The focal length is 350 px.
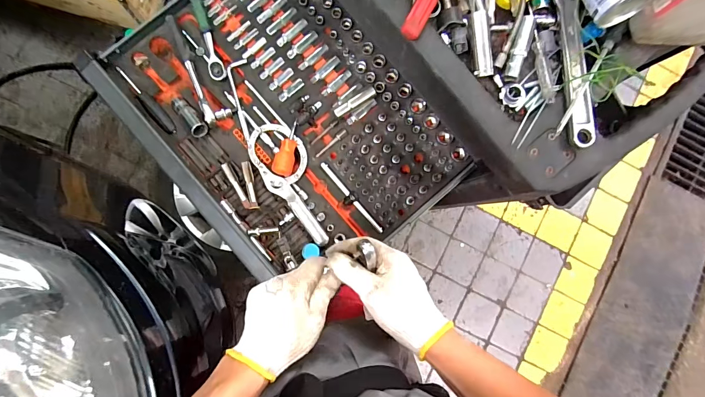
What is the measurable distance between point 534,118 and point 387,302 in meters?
0.292

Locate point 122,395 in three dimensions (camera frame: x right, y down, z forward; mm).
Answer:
(-331, 282, 502)

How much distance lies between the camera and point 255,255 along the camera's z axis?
55.7 centimetres

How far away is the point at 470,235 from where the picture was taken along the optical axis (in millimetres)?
1403

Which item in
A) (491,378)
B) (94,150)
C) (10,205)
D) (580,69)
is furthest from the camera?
(94,150)

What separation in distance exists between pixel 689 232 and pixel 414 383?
1.692 m

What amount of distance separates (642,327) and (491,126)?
155.8 cm

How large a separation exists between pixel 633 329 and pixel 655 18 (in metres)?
1.508

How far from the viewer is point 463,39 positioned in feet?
1.433

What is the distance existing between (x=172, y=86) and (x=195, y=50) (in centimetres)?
7.4

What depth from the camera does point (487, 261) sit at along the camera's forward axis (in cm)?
140.9

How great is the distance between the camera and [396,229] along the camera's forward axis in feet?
1.950

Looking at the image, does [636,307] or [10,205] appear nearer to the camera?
[10,205]

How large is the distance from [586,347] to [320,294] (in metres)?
1.489

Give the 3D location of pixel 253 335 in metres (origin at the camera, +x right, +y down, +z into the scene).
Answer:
(-0.112, 0.155, 0.396)

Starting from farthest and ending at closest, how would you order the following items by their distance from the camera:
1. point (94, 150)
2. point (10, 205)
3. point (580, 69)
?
1. point (94, 150)
2. point (10, 205)
3. point (580, 69)

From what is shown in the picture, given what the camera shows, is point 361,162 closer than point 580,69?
No

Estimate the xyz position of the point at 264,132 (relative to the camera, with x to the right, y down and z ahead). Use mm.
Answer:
(-151, -113, 599)

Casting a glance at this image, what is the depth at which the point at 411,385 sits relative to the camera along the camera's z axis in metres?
0.456

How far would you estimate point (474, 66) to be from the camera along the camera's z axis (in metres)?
0.447

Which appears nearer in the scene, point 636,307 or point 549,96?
point 549,96

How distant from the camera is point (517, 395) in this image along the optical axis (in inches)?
13.37

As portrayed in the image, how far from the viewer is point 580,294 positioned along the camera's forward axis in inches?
56.10
